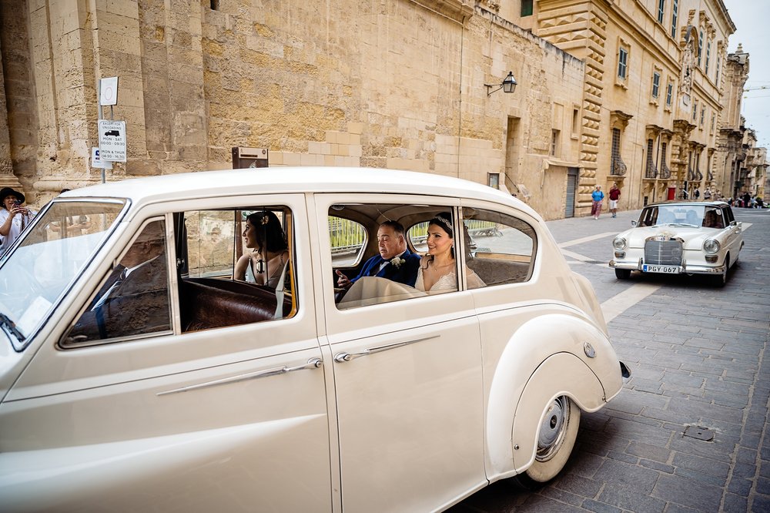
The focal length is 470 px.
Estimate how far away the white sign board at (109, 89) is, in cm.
603.9
